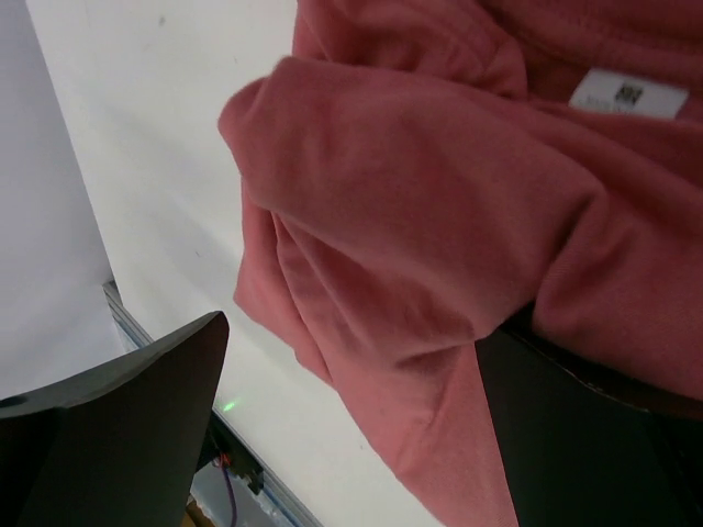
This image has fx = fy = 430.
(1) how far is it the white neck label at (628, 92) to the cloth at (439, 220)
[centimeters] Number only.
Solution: 6.3
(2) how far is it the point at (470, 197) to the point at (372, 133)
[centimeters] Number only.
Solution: 3.2
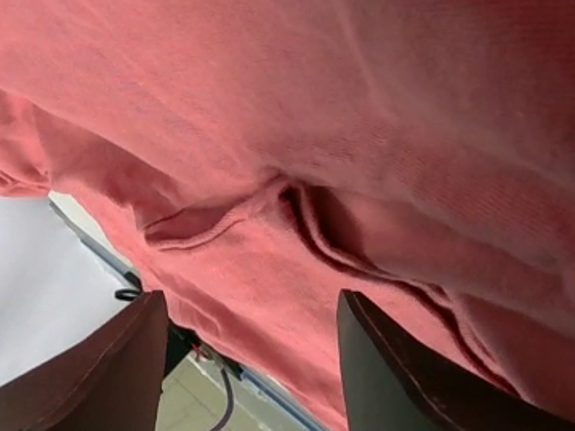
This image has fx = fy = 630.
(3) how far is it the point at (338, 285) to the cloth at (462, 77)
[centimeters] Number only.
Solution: 9.8
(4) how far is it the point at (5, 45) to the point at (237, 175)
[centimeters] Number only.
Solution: 11.7
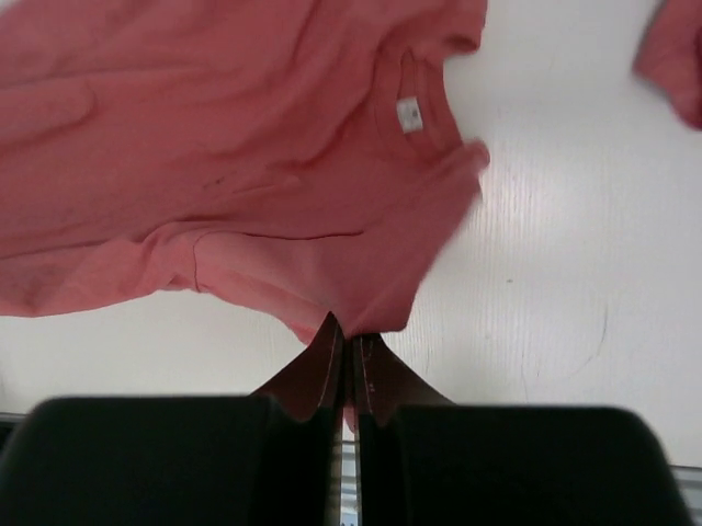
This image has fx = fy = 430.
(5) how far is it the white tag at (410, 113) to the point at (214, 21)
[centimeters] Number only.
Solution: 18.2
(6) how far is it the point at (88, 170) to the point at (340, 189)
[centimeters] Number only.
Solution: 24.0
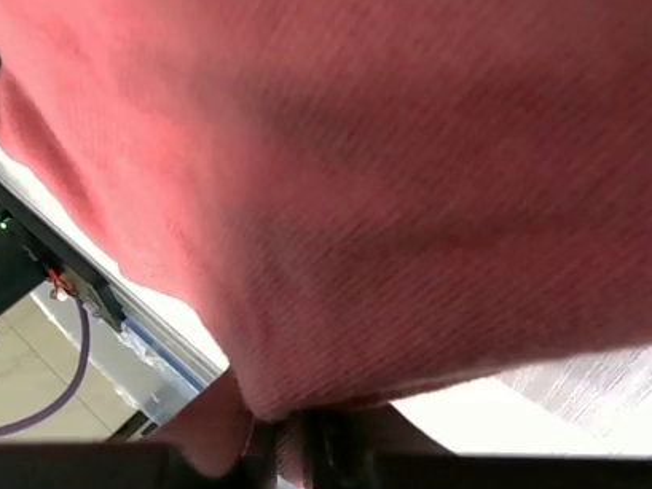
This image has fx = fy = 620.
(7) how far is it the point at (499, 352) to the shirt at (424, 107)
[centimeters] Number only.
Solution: 3.5
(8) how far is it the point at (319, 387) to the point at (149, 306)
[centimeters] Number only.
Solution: 28.9
